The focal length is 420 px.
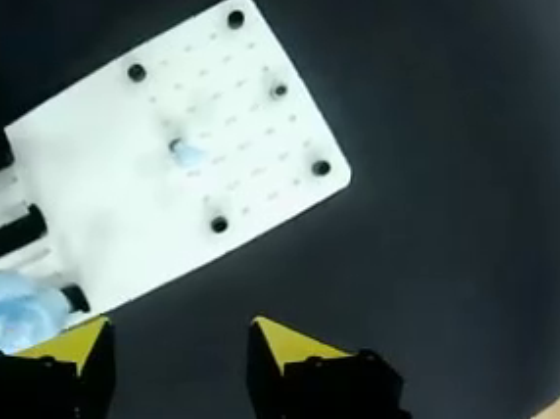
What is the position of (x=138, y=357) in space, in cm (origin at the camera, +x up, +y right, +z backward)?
(-11.4, -10.2, -28.7)

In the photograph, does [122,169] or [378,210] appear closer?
[122,169]

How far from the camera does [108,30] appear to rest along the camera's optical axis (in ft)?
0.89

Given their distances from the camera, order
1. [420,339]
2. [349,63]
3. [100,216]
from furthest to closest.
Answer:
[420,339], [349,63], [100,216]

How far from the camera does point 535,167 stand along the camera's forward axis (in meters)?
0.32

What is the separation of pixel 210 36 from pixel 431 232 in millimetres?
223

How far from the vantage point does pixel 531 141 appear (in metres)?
0.32

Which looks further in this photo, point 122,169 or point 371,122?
point 371,122

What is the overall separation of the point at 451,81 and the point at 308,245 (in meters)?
0.18

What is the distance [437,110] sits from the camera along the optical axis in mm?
307

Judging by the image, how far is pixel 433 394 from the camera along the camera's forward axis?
32.2 centimetres

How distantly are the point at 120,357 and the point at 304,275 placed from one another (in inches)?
5.96

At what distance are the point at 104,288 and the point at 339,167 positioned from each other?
0.624 feet

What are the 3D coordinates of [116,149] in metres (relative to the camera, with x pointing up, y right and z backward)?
(0.042, -0.114, -0.273)

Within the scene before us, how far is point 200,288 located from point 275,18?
8.10 inches

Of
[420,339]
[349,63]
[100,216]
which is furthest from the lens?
[420,339]

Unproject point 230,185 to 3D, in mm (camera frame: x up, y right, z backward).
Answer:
(17, -34, -285)

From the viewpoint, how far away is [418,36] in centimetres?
30.2

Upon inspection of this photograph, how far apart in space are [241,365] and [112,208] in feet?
0.49

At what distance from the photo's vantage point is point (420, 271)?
31.2 cm

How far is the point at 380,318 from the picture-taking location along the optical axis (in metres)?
0.31

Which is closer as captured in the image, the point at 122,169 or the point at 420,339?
the point at 122,169

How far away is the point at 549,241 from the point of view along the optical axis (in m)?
0.33
